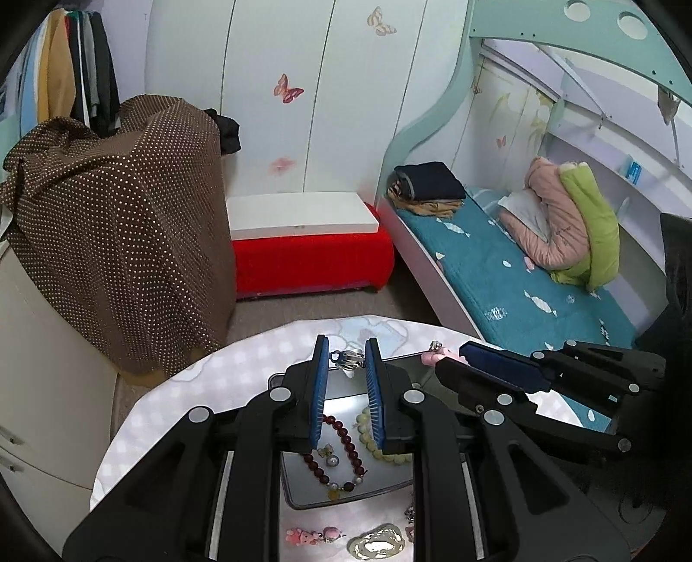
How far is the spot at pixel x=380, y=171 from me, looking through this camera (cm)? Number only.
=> 123.4
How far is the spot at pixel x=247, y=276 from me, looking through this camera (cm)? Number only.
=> 100.6
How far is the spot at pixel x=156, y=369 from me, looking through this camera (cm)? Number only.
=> 56.1
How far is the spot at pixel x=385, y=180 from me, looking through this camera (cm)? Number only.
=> 123.4
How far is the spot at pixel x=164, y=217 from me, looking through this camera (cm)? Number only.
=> 40.8
